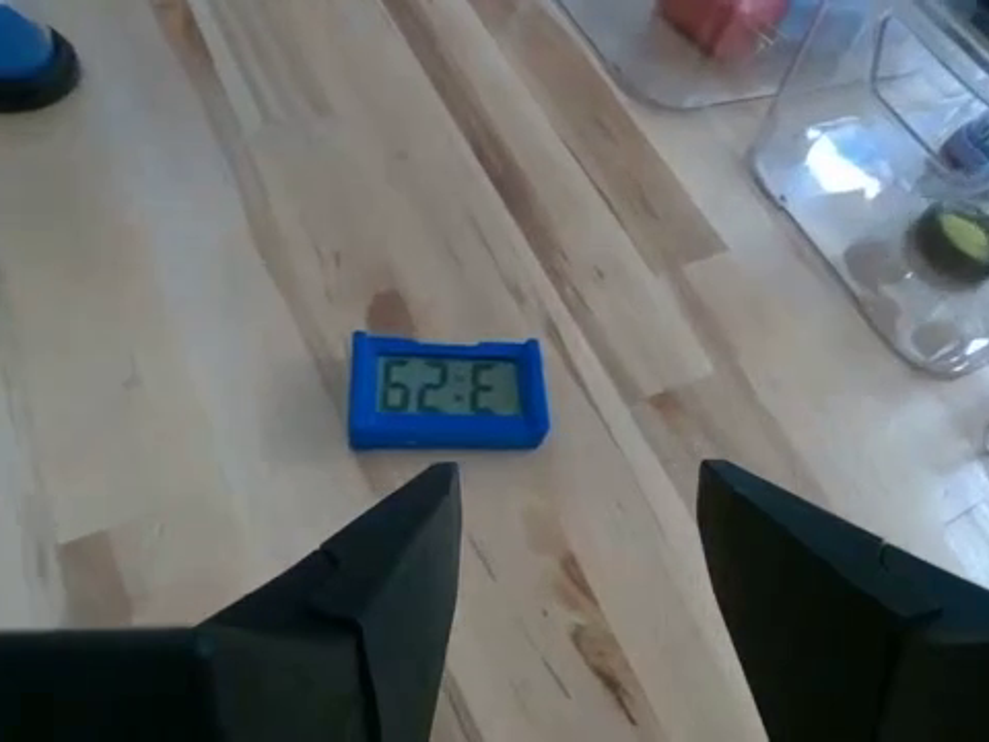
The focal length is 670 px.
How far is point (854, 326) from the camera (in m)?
0.288
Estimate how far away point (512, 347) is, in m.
0.225
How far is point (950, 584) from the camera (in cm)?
6.6
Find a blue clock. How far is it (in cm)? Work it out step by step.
Location: (448, 388)
Edges: (347, 390), (547, 390)
Size in the image = 547 - 347 = 200 px
True size ~ 6.3 cm
Depth = focal length * true size / size in the image = 670 * 6.3 / 200 = 21.1 cm
